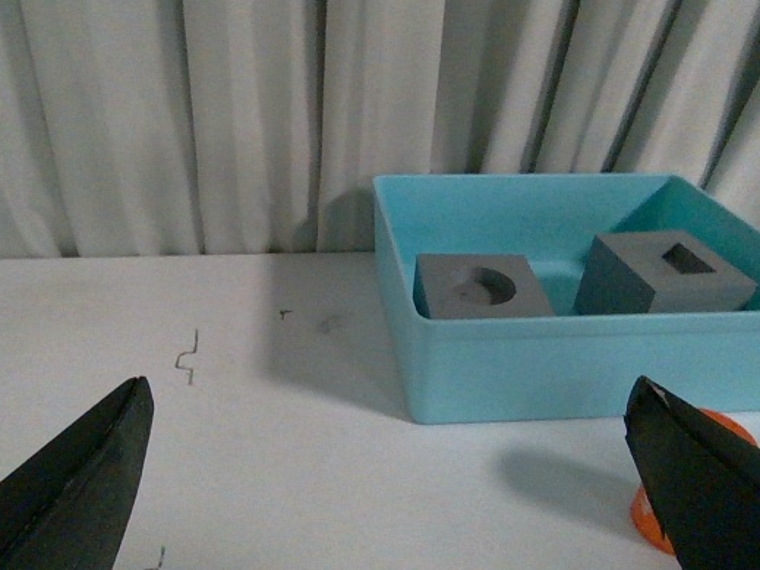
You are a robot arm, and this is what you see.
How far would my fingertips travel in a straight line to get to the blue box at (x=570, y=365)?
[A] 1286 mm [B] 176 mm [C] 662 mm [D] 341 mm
[D] 341 mm
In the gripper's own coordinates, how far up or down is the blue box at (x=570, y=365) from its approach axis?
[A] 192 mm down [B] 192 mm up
[A] 192 mm down
